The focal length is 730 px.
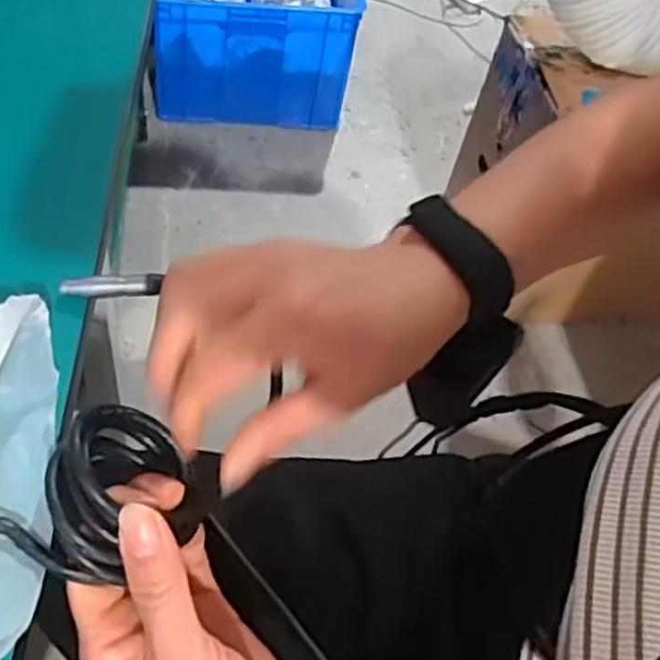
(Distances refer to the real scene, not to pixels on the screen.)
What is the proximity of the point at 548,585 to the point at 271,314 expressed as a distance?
1.050ft

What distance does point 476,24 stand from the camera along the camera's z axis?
1857 millimetres

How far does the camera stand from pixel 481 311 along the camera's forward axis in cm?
35.5

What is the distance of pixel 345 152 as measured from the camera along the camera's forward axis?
1.547 m

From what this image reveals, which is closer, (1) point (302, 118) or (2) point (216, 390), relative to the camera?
(2) point (216, 390)

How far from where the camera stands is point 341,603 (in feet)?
1.739

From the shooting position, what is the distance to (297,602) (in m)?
0.528

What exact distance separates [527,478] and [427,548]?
8.2 cm

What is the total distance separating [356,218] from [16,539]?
1.281m

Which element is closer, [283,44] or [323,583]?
[323,583]

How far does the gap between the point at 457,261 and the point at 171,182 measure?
1.158m

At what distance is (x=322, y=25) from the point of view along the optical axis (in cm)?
134.1

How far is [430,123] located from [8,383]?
1.440 m

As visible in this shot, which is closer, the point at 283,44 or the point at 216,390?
the point at 216,390

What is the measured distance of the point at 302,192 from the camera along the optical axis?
1475 mm

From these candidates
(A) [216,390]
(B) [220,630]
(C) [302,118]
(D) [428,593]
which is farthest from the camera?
(C) [302,118]

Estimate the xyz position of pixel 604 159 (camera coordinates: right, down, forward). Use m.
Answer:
(0.142, -0.091, 0.387)

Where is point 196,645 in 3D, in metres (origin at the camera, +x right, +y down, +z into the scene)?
(-0.050, 0.110, 0.289)

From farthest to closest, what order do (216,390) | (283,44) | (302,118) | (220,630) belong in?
(302,118) > (283,44) > (220,630) > (216,390)

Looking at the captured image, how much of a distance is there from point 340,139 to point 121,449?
133.0 cm

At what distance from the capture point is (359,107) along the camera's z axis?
65.35 inches

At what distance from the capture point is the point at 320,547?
0.544 m

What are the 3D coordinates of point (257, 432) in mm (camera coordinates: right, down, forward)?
(-31, 40, 315)
